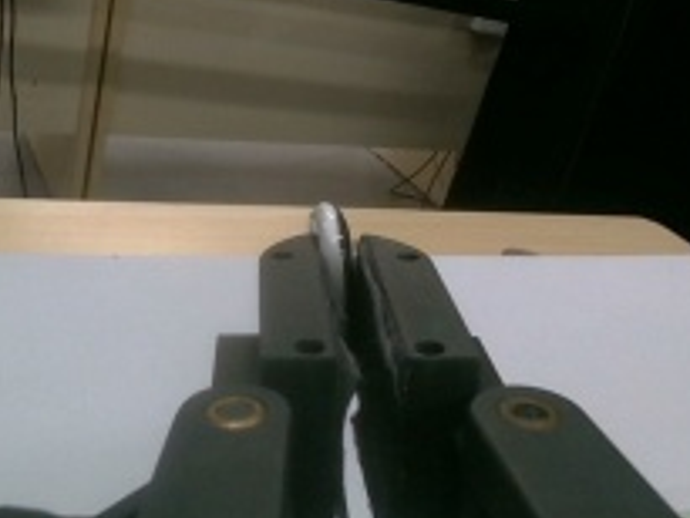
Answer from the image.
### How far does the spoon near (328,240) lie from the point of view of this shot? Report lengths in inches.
4.5 inches.

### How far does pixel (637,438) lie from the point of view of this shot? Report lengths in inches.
16.2 inches.

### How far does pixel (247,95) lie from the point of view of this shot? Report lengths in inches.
65.1 inches.

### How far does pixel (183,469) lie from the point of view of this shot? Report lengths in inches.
2.5 inches.

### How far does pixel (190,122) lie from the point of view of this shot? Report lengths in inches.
63.5 inches.

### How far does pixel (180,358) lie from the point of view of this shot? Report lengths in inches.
13.7 inches.

